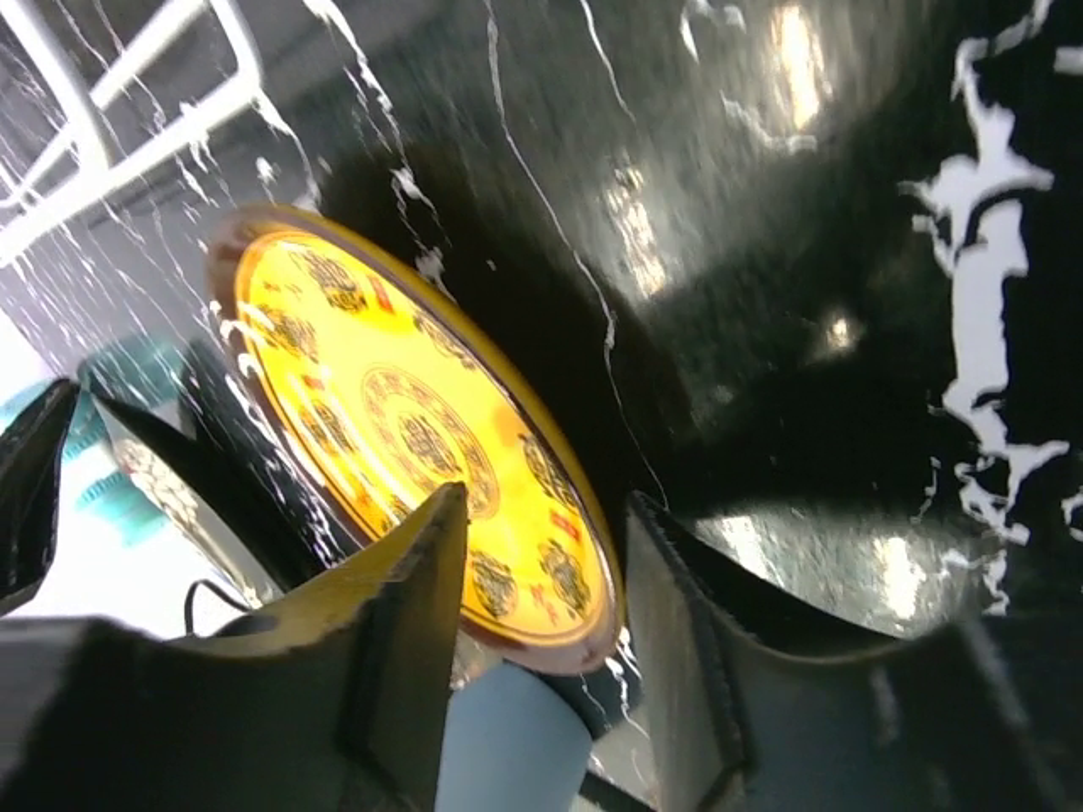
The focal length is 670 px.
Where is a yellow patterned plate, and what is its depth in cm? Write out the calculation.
Pixel: (374, 379)
Edges: (242, 211), (601, 660)
Span in pixels = √((601 − 242)² + (660 − 211)²) = 575 px
Real span ≈ 15.8 cm
Distance from the camera = focal length × real span / span in pixels = 670 × 15.8 / 575 = 18.4 cm
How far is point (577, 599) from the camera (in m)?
0.184
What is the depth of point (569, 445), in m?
0.153
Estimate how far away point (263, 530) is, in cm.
40.6
